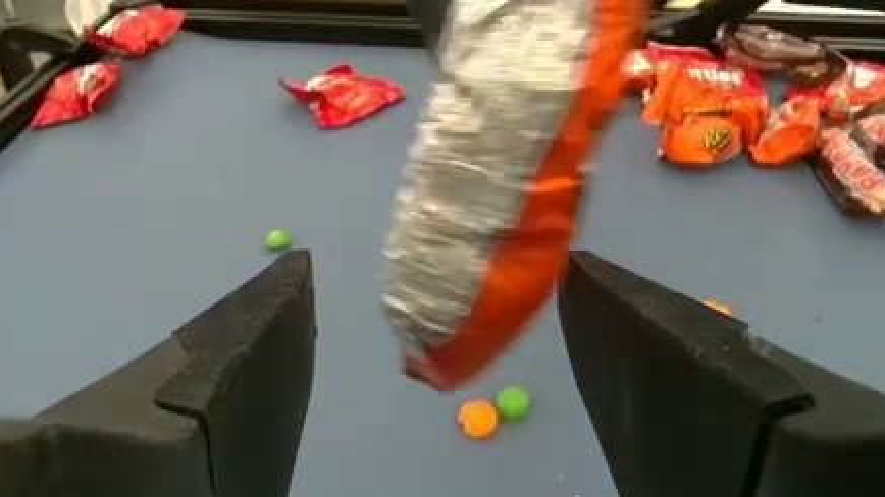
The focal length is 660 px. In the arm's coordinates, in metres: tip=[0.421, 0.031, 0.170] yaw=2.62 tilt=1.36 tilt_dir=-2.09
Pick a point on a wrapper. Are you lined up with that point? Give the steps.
Wrapper: at (492, 131)
Where the gripper would land if it went straight down: (439, 292)
Offset right in the image ≈ 0.004 m
Offset up in the image ≈ -0.014 m (measured in the arm's xy plane; from this camera angle, the point appears above the landing spot)
Image right, in the arm's axes = (cos(yaw), sin(yaw)) = (cos(2.62), sin(2.62)) = (-0.867, 0.498)
Image up, in the arm's axes = (-sin(yaw), cos(yaw)) = (-0.498, -0.867)
Move = offset right × image right + offset up × image up = 0.004 × (-0.867, 0.498) + (-0.014) × (-0.498, -0.867) = (0.004, 0.014) m
Target = tip + move = (0.421, 0.031) + (0.004, 0.014) = (0.425, 0.045) m
Length of the move = √(0.004² + 0.014²) = 0.015 m
Lined up (within 0.02 m)? 0.015 < 0.02, so yes
